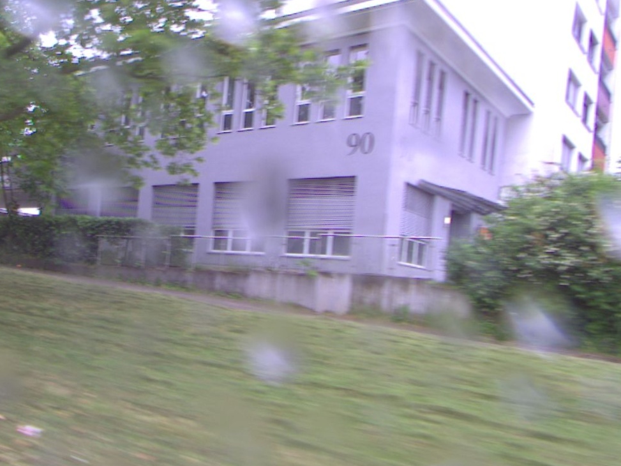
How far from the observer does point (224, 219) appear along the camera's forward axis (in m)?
20.9

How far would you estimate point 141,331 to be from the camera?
904cm

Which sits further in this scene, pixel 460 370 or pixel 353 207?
pixel 353 207

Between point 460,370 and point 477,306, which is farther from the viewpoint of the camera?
point 477,306

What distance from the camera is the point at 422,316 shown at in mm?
15663

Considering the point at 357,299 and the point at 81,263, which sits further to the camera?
the point at 81,263

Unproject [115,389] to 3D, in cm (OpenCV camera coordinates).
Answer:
(-186, 142, 572)

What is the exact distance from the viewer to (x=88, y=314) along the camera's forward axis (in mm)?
10170

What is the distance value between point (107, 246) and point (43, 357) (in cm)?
1406

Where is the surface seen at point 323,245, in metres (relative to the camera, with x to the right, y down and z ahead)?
(0.35, 0.36, 18.85)

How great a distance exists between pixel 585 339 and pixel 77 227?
1550cm

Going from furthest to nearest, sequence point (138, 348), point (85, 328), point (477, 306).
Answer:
point (477, 306), point (85, 328), point (138, 348)

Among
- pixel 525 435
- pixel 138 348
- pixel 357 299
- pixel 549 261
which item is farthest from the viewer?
pixel 357 299

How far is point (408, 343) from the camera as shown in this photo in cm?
1020

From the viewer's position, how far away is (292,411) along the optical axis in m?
5.55

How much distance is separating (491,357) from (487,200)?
52.2ft

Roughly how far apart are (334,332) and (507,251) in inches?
239

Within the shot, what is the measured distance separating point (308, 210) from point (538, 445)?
1418cm

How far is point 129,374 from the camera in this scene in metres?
6.33

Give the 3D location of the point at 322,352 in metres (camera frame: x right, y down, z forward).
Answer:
(0.15, 1.52, 8.39)

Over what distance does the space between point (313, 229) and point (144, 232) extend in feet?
17.6

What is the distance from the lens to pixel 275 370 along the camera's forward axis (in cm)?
699

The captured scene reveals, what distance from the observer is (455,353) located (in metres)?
9.68
